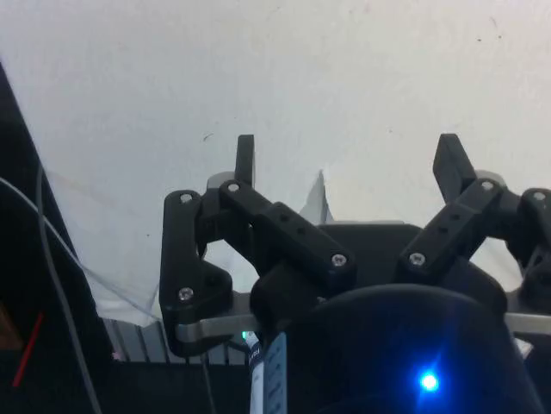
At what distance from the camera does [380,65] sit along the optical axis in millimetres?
579

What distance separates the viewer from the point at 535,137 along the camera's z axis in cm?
64.2

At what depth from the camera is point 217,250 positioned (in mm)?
814

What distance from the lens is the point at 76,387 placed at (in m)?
1.11

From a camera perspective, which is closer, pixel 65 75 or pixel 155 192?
pixel 65 75

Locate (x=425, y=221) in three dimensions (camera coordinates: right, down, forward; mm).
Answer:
(213, 7, 752)

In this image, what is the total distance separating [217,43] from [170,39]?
5.0 centimetres

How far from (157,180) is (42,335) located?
623 mm

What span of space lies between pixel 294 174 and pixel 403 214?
0.17 m

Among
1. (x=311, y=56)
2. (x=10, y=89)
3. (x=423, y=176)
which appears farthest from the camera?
(x=423, y=176)

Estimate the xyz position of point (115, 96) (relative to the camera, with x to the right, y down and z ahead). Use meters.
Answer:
(-0.190, -0.142, 0.622)

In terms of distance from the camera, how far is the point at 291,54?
0.57 meters

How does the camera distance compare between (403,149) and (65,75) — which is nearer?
(65,75)

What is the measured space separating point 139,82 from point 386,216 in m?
0.38

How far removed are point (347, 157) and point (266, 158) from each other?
0.10m

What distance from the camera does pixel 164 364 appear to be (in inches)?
43.21

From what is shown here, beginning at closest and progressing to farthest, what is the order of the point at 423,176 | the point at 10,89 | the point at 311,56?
1. the point at 311,56
2. the point at 10,89
3. the point at 423,176

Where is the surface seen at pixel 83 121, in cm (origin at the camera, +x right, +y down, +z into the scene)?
(-23.8, -11.7, 64.9)

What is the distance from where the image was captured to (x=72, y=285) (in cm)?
90.8

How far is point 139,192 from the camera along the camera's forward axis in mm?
735

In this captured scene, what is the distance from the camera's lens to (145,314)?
945 mm

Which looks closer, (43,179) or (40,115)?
(40,115)

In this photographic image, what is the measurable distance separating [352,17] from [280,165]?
212 millimetres
